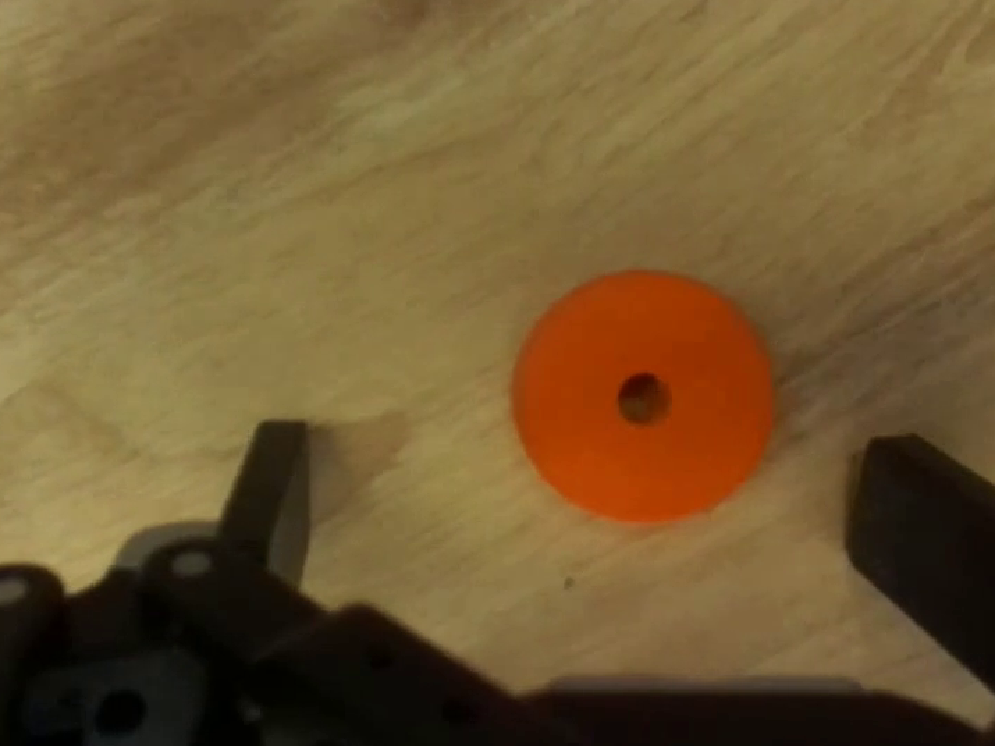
What's the grasp width for the orange disk at column 645, row 368? Answer: 1.4 inches.
Compute the depth of the orange disk at column 645, row 368 in camera coordinates. Answer: 5.7 inches.
